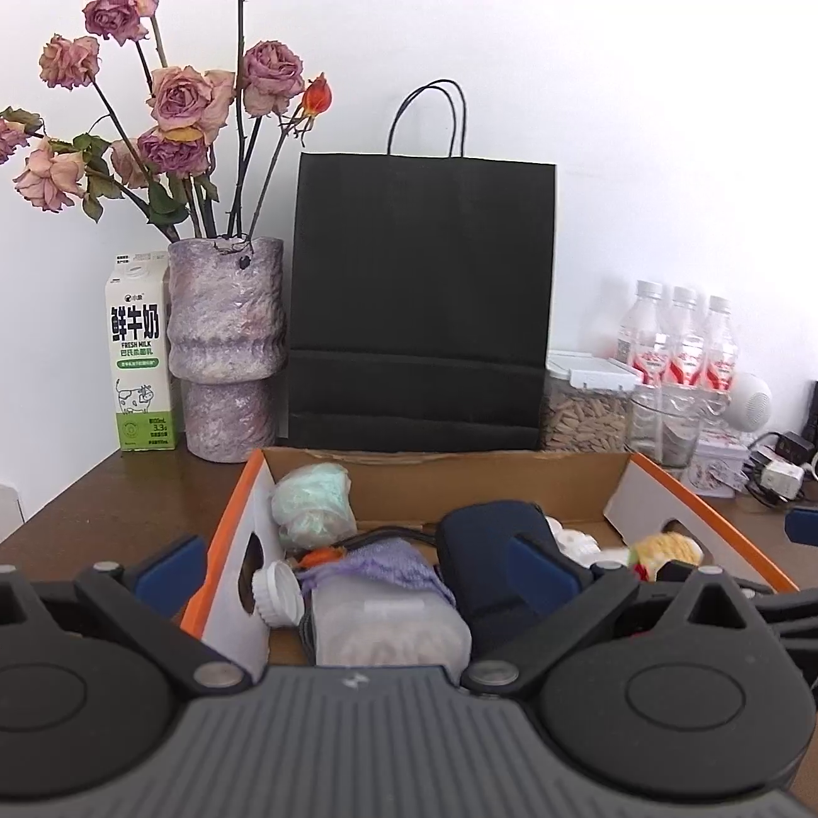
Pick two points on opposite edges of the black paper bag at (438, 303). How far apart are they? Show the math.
Real size ≈ 25.2 cm
Opposite edges: (291, 298), (549, 308)
Size in the image = sqrt((549 - 291)^2 + (308 - 298)^2) = 258 px
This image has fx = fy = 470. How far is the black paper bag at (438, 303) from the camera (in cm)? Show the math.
Distance = focal length * real size / size in the image = 470 * 25.2 / 258 = 45.9 cm
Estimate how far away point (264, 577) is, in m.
0.264
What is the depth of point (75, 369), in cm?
61.9
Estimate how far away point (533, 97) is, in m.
0.447
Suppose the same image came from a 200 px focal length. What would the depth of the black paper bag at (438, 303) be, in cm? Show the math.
Distance = focal length * real size / size in the image = 200 * 25.2 / 258 = 19.5 cm
